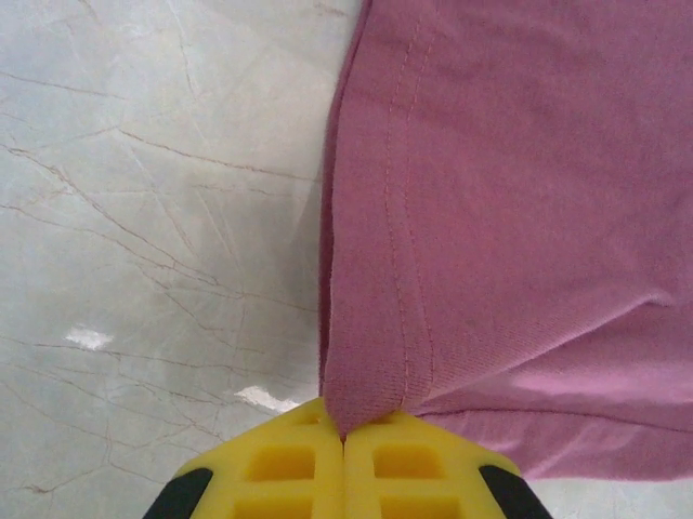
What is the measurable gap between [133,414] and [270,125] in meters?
0.093

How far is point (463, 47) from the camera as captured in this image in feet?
0.419

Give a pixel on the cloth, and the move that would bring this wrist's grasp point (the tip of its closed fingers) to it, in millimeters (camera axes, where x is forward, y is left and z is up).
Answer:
[520, 215], offset (45, -58, 50)

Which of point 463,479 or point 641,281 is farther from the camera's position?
point 641,281

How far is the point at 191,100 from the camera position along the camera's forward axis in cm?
11.5

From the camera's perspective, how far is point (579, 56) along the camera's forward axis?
0.449ft

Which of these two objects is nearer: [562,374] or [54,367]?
[54,367]

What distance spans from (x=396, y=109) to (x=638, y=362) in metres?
0.121

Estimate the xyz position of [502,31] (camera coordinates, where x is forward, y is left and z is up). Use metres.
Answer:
(0.130, -0.050, 0.071)

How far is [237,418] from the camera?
0.130 metres

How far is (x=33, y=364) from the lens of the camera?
11.6 centimetres

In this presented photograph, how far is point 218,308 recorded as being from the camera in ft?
0.409

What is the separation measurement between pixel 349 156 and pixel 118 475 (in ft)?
0.382

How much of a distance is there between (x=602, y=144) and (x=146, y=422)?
171mm

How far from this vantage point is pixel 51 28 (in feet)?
0.348

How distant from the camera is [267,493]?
0.058 m

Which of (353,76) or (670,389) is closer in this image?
(353,76)

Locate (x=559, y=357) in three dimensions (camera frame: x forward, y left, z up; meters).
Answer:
(0.141, -0.073, -0.032)
